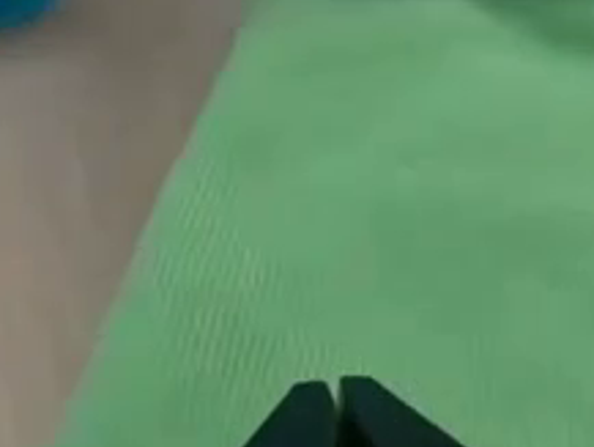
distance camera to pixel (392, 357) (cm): 18.3
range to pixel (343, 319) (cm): 19.0
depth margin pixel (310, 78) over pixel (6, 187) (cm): 5.2
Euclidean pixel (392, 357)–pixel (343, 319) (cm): 1.4
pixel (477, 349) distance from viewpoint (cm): 18.7
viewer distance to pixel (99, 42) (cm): 26.9
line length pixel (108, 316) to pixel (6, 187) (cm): 5.0
